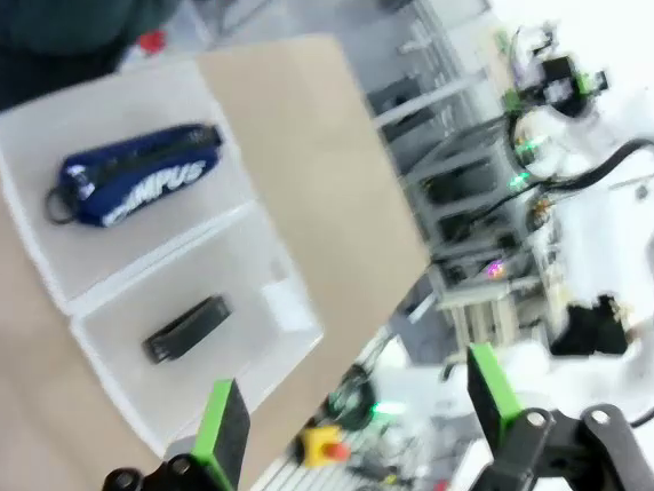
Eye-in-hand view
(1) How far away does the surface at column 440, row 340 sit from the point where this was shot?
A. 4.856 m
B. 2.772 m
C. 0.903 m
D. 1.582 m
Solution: B
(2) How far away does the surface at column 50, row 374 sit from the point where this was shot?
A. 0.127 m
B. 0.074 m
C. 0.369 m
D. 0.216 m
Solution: C
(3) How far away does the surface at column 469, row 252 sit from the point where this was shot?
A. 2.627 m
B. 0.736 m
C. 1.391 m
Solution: A
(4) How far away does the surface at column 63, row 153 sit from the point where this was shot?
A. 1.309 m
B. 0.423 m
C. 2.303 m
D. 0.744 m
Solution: B
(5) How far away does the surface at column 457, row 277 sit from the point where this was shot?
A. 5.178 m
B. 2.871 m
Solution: B
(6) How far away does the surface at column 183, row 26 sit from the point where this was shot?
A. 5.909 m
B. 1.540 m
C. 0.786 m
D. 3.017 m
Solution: B
